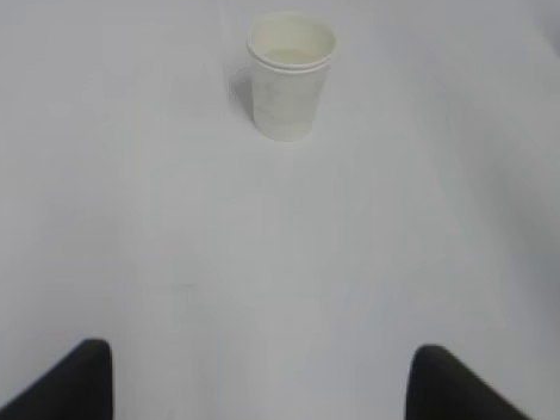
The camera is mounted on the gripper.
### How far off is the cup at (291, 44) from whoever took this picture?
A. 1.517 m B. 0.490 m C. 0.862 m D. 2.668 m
B.

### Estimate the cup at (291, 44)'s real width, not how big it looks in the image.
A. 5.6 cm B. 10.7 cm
A.

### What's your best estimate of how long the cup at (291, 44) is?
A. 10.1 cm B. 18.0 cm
A.

